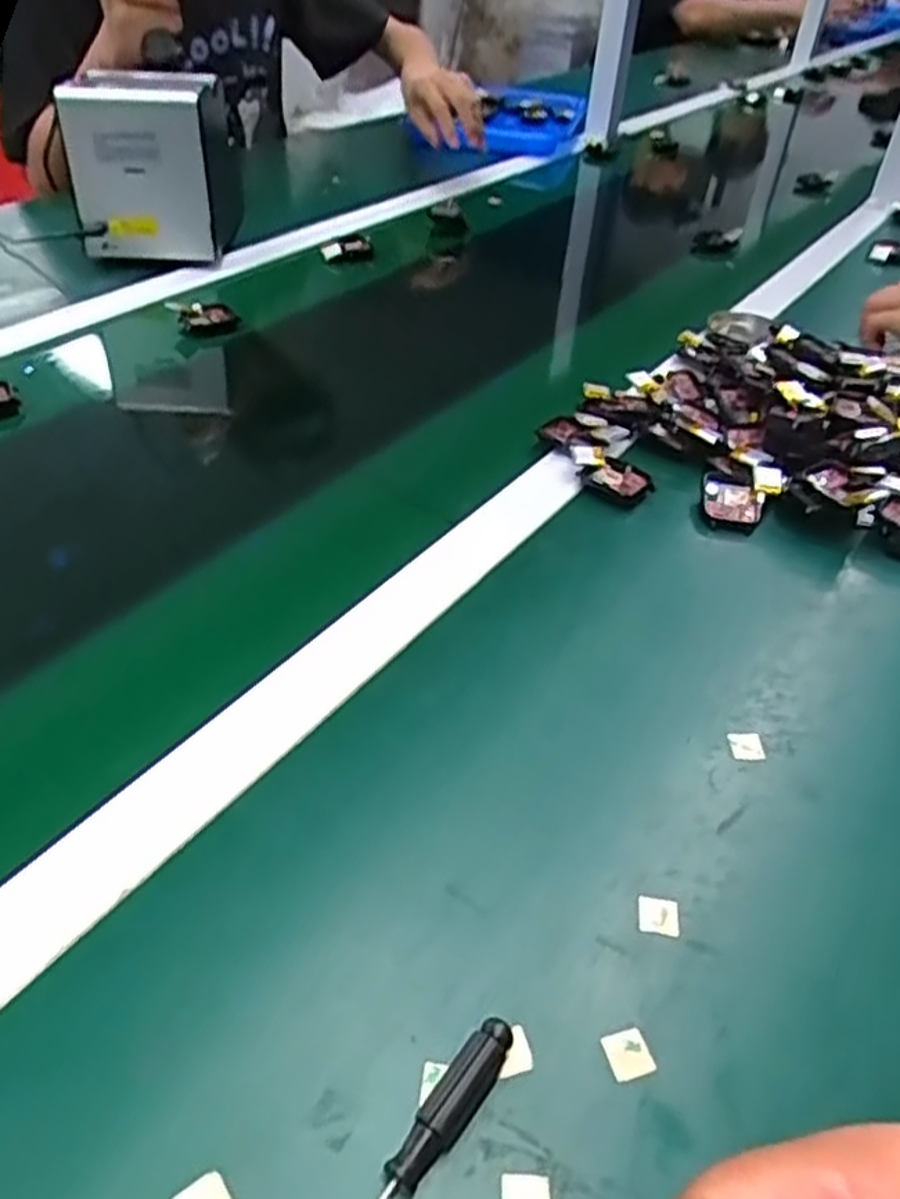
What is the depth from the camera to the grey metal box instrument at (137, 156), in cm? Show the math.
Edge pixels: (147, 71), (147, 262)
Physical size parallel to the image plane ≈ 18.1 cm
Size in pixels = 262 − 71 = 191 px
Focal length ≈ 870 px
Depth = focal length × physical size ÷ size in pixels = 870 × 18.1 ÷ 191 = 82.4 cm
